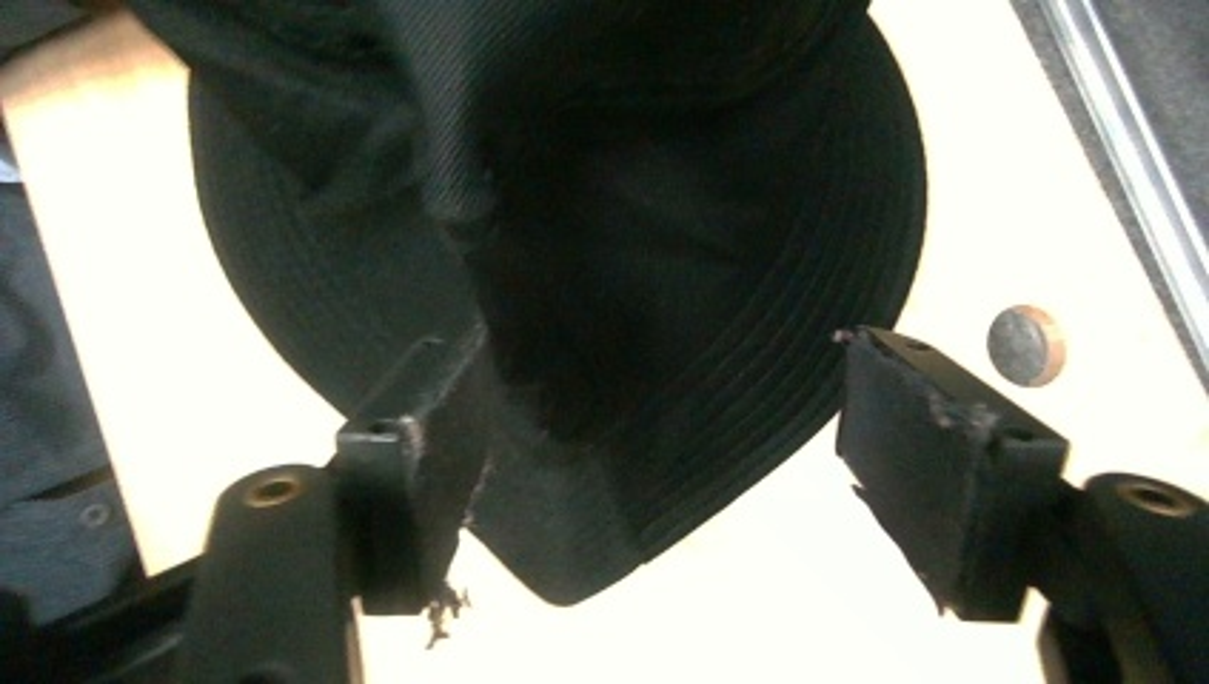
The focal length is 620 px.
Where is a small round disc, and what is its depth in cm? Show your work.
Position in the image: (1027, 343)
Edge pixels: (1026, 306), (1026, 386)
Size in pixels = 386 - 306 = 80 px
Physical size: about 4.7 cm
Depth = focal length * physical size / size in pixels = 620 * 4.7 / 80 = 36.4 cm
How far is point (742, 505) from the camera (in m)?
0.35
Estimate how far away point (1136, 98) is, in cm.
99.4
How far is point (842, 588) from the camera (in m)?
0.35
